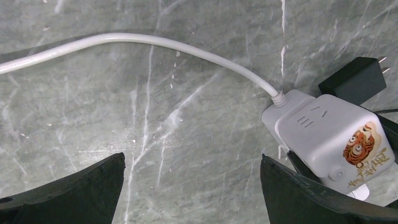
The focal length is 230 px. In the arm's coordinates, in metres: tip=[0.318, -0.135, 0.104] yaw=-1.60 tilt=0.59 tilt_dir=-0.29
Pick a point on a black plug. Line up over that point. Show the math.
Black plug: pixel (354, 80)
Going straight down, the gripper lands at: (179, 120)
Gap right in the image ≈ 0.163 m
Gap up in the image ≈ 0.043 m
Image right, in the arm's axes = (cos(yaw), sin(yaw)) = (cos(-1.60), sin(-1.60)) = (-0.029, -1.000)
Image up, in the arm's axes = (-sin(yaw), cos(yaw)) = (1.000, -0.029)
Move = gap right × image right + gap up × image up = 0.163 × (-0.029, -1.000) + 0.043 × (1.000, -0.029) = (0.038, -0.164) m
New position = tip + move = (0.318, -0.135) + (0.038, -0.164) = (0.356, -0.299) m
Length of the move = √(0.038² + (-0.164)²) = 0.168 m
Lined up before moving (within 0.02 m)? 0.168 ≥ 0.02, so no
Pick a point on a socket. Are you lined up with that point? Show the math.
Socket: pixel (330, 138)
Going straight down, the gripper lands at: (179, 120)
Gap right in the image ≈ 0.099 m
Gap up in the image ≈ 0.009 m (as if seen from straight overhead; perspective puts the point's pixel below the landing spot)
Image right, in the arm's axes = (cos(yaw), sin(yaw)) = (cos(-1.60), sin(-1.60)) = (-0.029, -1.000)
Image up, in the arm's axes = (-sin(yaw), cos(yaw)) = (1.000, -0.029)
Move = gap right × image right + gap up × image up = 0.099 × (-0.029, -1.000) + 0.009 × (1.000, -0.029) = (0.006, -0.099) m
New position = tip + move = (0.318, -0.135) + (0.006, -0.099) = (0.324, -0.234) m
Length of the move = √(0.006² + (-0.099)²) = 0.099 m
Lined up (within 0.02 m)? 0.099 ≥ 0.02, so no
